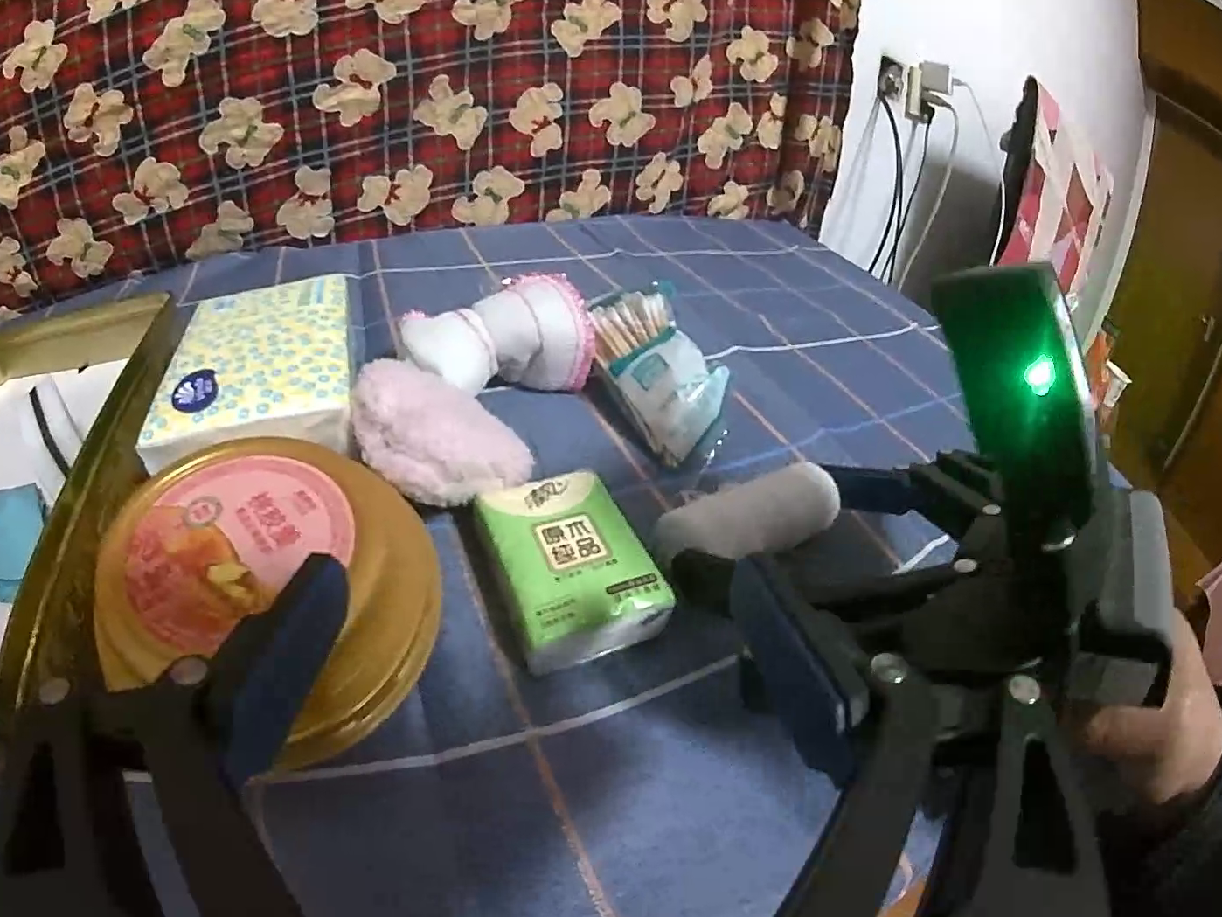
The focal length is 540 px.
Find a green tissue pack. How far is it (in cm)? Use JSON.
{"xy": [585, 591], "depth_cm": 16.0}
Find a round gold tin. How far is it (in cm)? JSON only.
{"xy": [385, 642], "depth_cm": 12.4}
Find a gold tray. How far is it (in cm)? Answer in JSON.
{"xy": [108, 481], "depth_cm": 17.1}
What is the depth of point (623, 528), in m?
0.183
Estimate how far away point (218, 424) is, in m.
0.176
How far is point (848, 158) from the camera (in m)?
0.644
